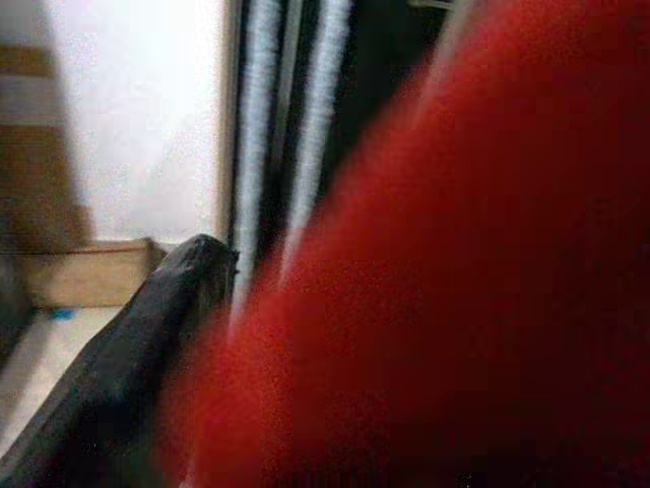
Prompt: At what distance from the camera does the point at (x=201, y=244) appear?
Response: 3.6 inches

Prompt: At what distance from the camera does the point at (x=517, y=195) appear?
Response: 2.4 inches

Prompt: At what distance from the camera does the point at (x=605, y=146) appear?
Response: 2.4 inches

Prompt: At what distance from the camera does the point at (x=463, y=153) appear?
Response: 2.4 inches

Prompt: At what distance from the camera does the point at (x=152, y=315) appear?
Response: 2.6 inches

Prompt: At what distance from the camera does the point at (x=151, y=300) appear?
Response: 2.7 inches

